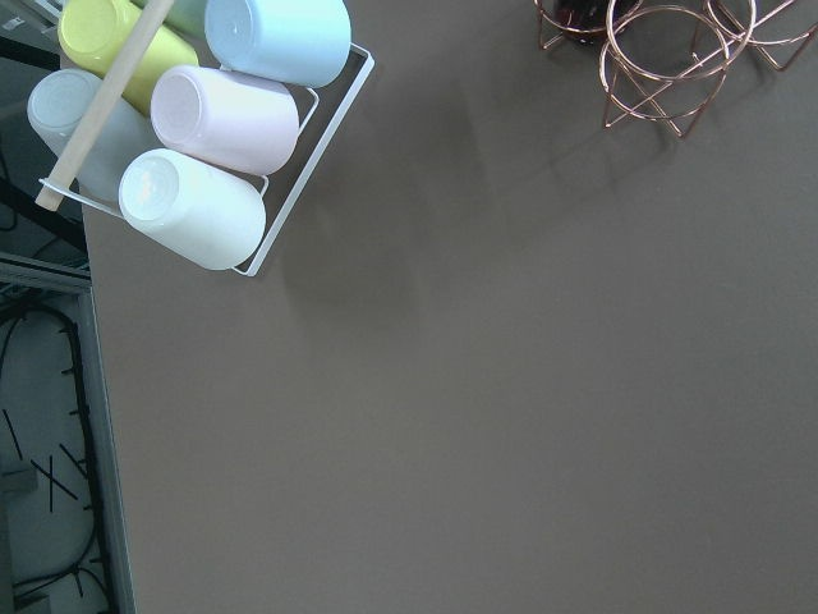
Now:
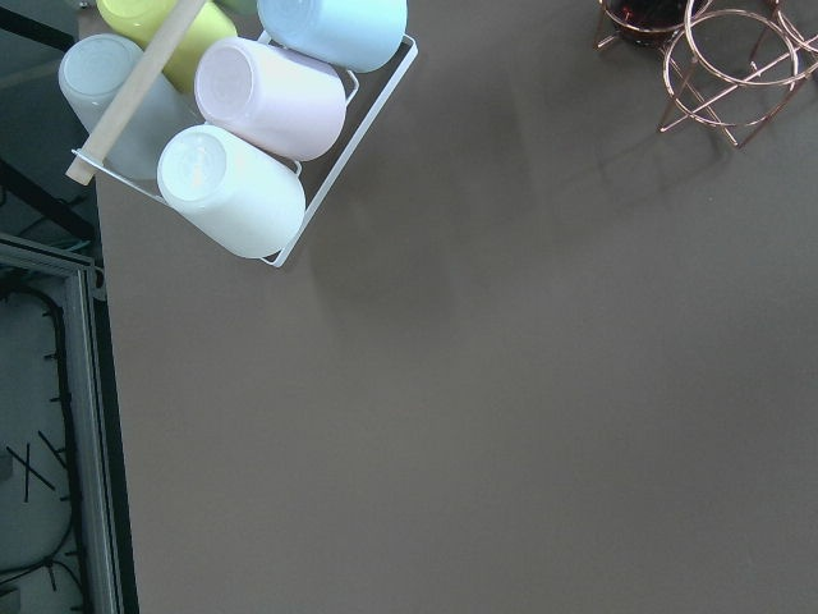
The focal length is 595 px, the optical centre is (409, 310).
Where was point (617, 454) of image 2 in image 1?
[578, 441]
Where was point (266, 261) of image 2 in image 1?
[239, 271]
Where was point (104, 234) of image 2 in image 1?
[90, 254]
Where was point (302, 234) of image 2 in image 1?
[273, 243]
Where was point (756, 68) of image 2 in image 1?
[697, 59]
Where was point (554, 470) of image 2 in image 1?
[518, 458]
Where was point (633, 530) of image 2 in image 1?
[595, 513]
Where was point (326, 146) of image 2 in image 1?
[283, 160]
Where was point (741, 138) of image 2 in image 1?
[685, 128]
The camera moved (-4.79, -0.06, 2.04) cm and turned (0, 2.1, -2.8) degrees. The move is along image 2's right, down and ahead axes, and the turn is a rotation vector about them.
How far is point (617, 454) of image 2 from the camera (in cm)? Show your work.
Match in image 1: (578, 441)
Lens distortion: small
Without the rotation = (578, 441) rotated by (0, -2.1, 2.8) degrees = (548, 447)
Shift in x = 548 − 617 = -69 px
Pixels from centre = 548 − 409 = 139 px
Depth = (focal length × move right − pixels from centre × move ahead) ÷ shift = (595 × (-4.79) − 139 × 2.04) ÷ (-69) = (-2850.05 − 283.56) ÷ (-69) = -3133.61 ÷ (-69) = 45.4 cm
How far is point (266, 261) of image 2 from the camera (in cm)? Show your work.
Match in image 1: (239, 271)
Lens distortion: small
Without the rotation = (239, 271) rotated by (0, -2.1, 2.8) degrees = (217, 262)
Shift in x = 217 − 266 = -49 px
Pixels from centre = 217 − 409 = -192 px
Depth = (focal length × move right − pixels from centre × move ahead) ÷ shift = (595 × (-4.79) − (-192) × 2.04) ÷ (-49) = (-2850.05 − (-391.68)) ÷ (-49) = -2458.37 ÷ (-49) = 50.2 cm
